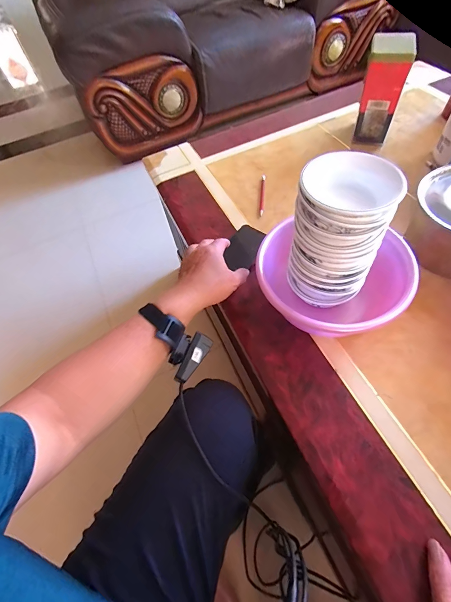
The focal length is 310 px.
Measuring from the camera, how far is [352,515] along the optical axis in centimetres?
36.2

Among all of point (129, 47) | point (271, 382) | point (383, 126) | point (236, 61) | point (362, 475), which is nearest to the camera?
point (362, 475)

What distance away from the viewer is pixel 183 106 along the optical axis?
1.600 m

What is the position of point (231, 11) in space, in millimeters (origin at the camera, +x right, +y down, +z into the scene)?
(34, -1550, 1676)

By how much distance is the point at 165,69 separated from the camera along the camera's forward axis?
1.405 m

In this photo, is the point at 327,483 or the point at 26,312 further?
the point at 26,312

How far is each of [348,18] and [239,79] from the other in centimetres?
78.9

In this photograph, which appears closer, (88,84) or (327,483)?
(327,483)

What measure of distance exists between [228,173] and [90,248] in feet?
3.144

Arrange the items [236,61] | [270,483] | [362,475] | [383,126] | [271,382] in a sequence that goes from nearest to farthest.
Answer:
[362,475] < [271,382] < [383,126] < [270,483] < [236,61]

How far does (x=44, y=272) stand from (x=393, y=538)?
1.561 m

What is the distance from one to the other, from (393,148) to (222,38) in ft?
4.093

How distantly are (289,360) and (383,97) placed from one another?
637 millimetres

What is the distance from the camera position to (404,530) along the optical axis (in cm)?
34.5

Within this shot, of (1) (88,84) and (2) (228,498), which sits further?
(1) (88,84)

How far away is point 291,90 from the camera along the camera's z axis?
68.64 inches

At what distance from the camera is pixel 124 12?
123.5 centimetres

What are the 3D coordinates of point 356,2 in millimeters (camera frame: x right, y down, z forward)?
(729, -1660, 1741)

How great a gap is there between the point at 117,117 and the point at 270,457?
62.68 inches

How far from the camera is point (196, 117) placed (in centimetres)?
168.2

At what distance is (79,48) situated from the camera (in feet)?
4.141

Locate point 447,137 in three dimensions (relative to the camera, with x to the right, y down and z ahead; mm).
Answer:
(464, -342, 653)

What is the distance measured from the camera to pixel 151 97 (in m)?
1.480
